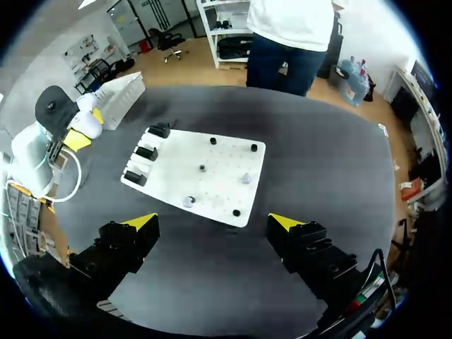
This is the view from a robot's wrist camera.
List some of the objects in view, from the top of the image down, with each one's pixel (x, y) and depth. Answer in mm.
- black bag: [229, 48], 1491 mm
- white plastic basket: [127, 92], 410 mm
- black plastic clip: [162, 130], 312 mm
- black plastic clip: [143, 152], 294 mm
- white pegboard: [215, 177], 263 mm
- black plastic clip: [140, 180], 270 mm

